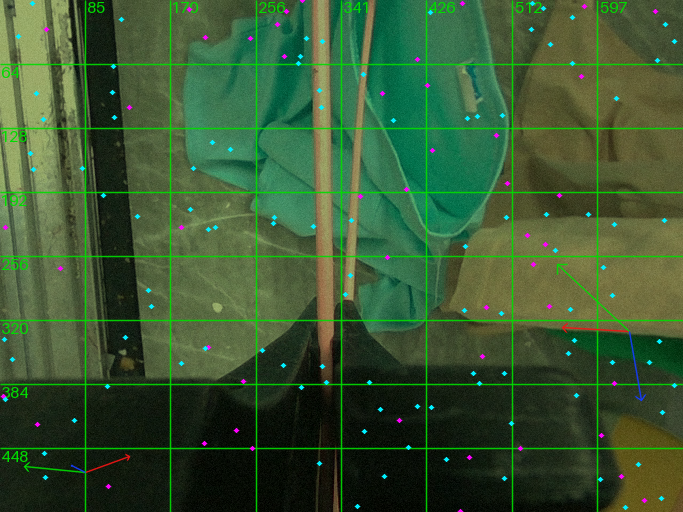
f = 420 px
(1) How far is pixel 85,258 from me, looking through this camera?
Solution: 38.7 centimeters
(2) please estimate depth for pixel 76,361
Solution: 39.5 centimeters
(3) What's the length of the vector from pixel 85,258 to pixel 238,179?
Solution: 15.9 centimeters
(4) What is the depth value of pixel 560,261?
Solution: 22.8 centimeters
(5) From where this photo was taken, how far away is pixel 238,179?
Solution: 41.0 centimeters
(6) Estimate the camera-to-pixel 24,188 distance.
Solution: 36.6 centimeters
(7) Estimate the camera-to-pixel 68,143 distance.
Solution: 37.8 centimeters
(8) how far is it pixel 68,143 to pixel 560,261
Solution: 41.3 centimeters
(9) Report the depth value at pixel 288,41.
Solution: 38.2 centimeters
